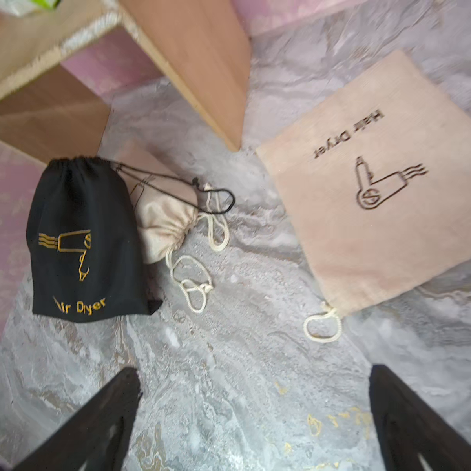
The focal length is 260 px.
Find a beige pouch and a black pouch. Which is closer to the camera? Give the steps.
Beige pouch: at (405, 192), depth: about 27.8 cm
Black pouch: at (83, 236), depth: about 35.1 cm
Depths: 27.8 < 35.1
Closer: beige pouch
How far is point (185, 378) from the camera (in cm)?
32.8
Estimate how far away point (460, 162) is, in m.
0.263
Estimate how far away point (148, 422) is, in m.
0.331
